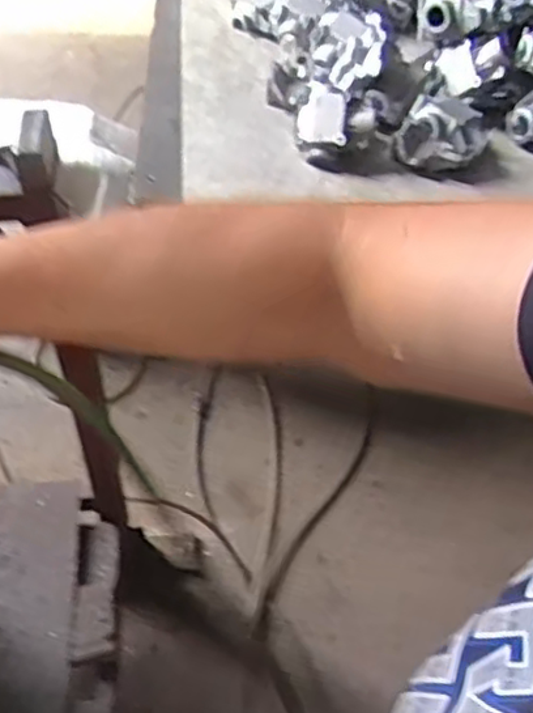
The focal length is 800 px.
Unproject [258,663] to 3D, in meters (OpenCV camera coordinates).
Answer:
(-0.015, 0.533, 1.355)

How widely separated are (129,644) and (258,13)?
1423 mm

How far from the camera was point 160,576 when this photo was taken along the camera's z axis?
150.0 centimetres

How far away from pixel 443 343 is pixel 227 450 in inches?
46.13

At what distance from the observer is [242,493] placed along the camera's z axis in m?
1.496

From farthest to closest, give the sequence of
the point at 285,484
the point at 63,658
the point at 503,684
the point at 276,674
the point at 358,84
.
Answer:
1. the point at 358,84
2. the point at 285,484
3. the point at 276,674
4. the point at 63,658
5. the point at 503,684

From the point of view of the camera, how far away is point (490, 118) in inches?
67.61

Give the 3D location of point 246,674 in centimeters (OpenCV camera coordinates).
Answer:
(-3.5, 54.4, 133.4)

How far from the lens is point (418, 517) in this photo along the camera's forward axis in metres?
1.527

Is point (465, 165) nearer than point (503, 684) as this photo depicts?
No

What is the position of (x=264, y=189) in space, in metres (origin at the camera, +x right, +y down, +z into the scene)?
(-0.006, -0.317, 1.573)

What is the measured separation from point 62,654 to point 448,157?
115.7 centimetres

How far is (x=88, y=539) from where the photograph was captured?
126.3 cm

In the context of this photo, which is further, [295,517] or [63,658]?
[295,517]

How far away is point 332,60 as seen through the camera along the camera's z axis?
177.7 centimetres

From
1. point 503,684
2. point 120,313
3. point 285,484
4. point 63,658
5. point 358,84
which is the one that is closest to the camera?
point 503,684

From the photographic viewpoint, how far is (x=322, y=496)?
4.972 ft

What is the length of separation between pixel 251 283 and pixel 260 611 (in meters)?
1.247

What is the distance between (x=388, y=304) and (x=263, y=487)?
1.200 m

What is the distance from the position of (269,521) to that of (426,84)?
94.5 cm

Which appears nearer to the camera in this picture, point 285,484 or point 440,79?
point 285,484

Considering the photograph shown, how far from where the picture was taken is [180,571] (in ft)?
4.953

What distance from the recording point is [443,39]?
1.737 meters
